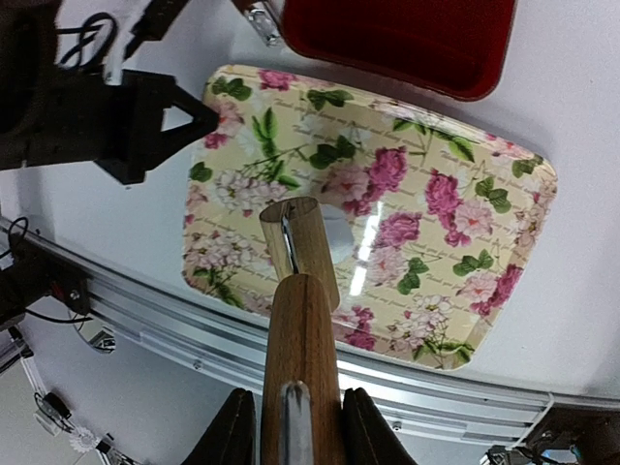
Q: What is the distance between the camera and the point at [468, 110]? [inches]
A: 8.8 inches.
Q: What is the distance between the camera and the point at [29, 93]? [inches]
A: 4.5 inches.
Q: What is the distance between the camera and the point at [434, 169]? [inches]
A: 9.5 inches.
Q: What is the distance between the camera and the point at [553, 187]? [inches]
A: 8.2 inches.
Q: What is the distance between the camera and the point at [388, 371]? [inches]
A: 12.2 inches.
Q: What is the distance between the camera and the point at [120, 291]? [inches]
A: 14.5 inches.
